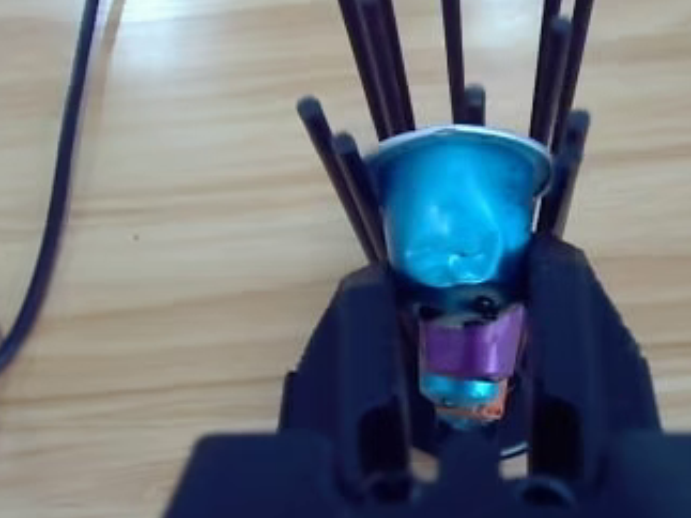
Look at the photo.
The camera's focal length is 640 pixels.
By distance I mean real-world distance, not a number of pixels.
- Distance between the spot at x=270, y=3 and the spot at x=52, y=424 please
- about 24.5 cm
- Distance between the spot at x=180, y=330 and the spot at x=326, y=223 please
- about 8.4 cm
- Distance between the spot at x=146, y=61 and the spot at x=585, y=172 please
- about 24.4 cm
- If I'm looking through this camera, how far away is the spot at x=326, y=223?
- about 32.1 cm
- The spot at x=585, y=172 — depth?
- about 30.5 cm
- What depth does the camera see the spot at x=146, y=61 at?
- about 37.6 cm
